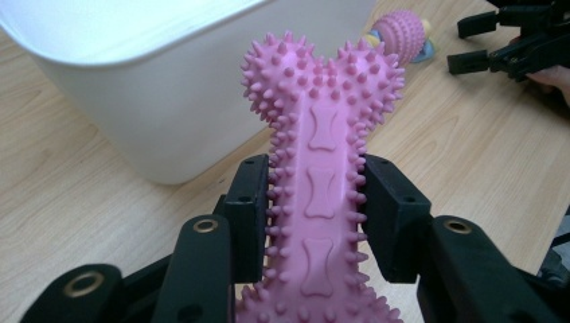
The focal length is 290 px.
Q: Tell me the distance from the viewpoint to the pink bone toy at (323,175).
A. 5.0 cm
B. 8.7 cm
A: B
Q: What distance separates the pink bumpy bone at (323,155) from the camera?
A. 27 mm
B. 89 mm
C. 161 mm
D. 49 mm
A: B
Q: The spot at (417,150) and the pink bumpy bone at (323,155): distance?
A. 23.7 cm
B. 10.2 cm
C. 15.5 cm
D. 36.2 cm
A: A
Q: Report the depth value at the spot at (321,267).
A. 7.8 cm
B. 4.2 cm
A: A
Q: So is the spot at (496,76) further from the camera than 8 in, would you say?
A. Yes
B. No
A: A
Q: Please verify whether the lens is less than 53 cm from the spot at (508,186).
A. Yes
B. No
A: A
